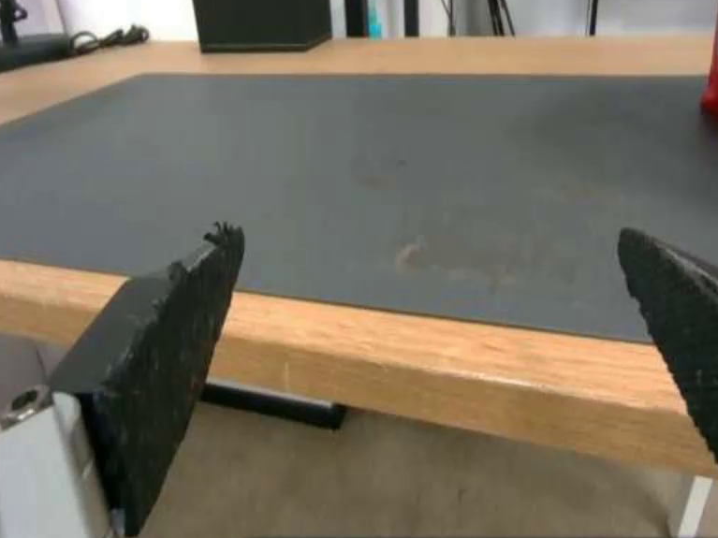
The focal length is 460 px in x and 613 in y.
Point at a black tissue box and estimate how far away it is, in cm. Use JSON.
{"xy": [270, 9], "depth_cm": 73.2}
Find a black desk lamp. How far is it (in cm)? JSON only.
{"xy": [17, 51], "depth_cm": 77.9}
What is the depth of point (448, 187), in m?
0.35
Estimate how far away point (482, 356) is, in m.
0.22
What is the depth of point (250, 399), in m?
1.29
